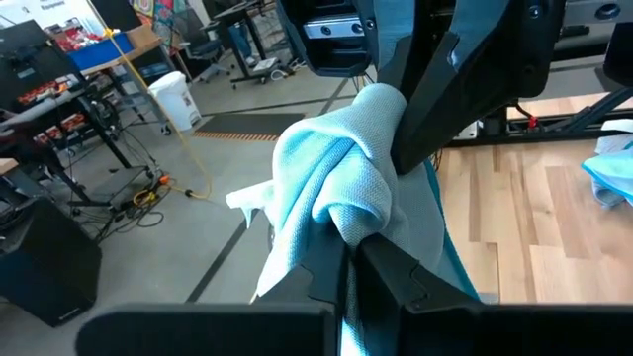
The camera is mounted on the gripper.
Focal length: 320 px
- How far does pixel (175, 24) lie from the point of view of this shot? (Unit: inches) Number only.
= 194.5
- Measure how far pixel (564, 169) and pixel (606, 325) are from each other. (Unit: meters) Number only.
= 0.703
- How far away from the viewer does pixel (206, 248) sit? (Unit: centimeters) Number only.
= 208.4
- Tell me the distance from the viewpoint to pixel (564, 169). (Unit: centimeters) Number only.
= 59.3
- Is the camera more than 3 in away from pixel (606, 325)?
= Nope.
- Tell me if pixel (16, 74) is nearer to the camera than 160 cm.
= Nope.
